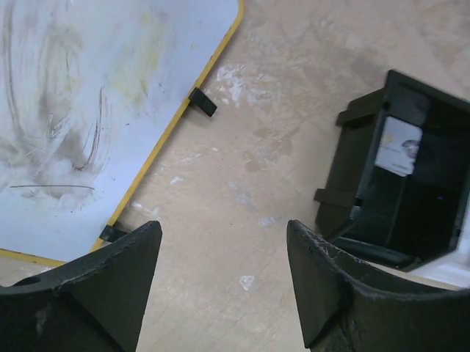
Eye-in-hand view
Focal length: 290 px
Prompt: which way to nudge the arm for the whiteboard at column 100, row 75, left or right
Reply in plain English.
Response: The side of the gripper that the whiteboard at column 100, row 75 is on is the left.

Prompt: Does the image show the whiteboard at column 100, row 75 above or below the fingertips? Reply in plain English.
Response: The whiteboard at column 100, row 75 appears above the fingertips in the image.

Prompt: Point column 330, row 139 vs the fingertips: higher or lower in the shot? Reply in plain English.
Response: Point column 330, row 139 is higher in the shot.

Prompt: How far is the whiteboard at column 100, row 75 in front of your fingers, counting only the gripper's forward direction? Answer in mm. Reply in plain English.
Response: Along the tool axis, the whiteboard at column 100, row 75 sits beyond the tool tip by 124 mm.

